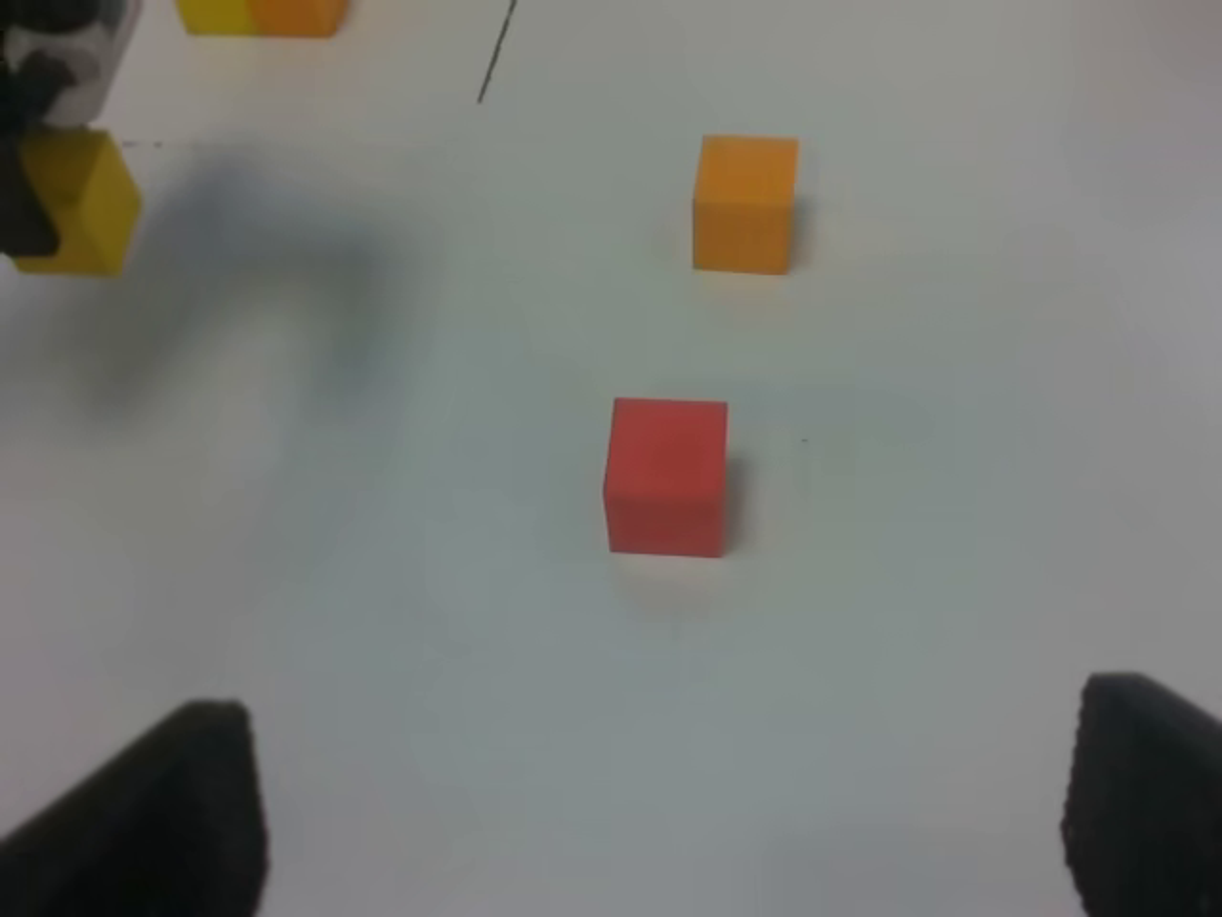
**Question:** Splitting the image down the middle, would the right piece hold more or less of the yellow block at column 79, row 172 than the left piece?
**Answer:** Less

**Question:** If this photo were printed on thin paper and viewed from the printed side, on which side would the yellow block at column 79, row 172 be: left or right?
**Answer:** Left

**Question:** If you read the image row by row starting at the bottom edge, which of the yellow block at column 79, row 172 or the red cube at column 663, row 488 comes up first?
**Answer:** The red cube

